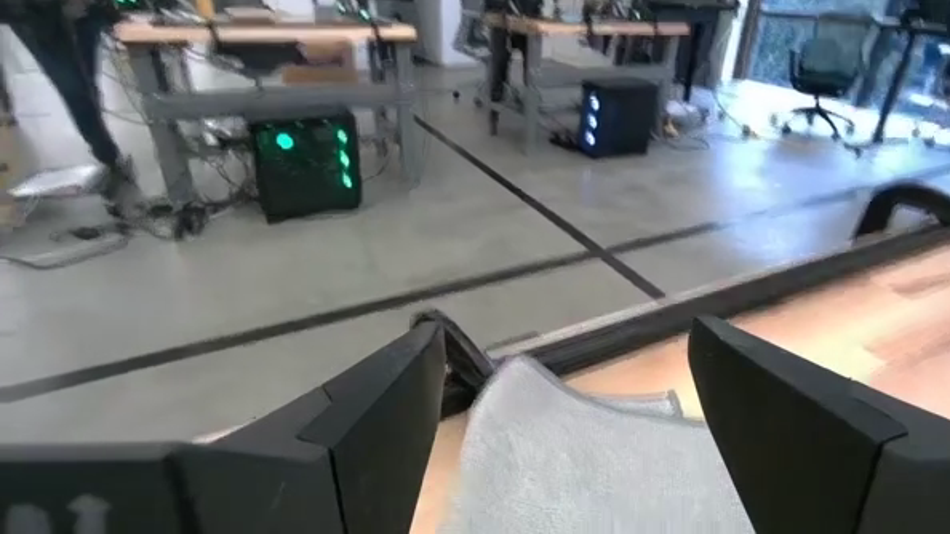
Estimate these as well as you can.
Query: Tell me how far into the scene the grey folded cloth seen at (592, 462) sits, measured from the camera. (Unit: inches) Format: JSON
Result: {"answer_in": 10.7}
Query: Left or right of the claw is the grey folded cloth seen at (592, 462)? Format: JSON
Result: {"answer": "right"}
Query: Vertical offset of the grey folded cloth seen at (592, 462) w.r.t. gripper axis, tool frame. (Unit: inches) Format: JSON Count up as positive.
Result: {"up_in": -5.6}
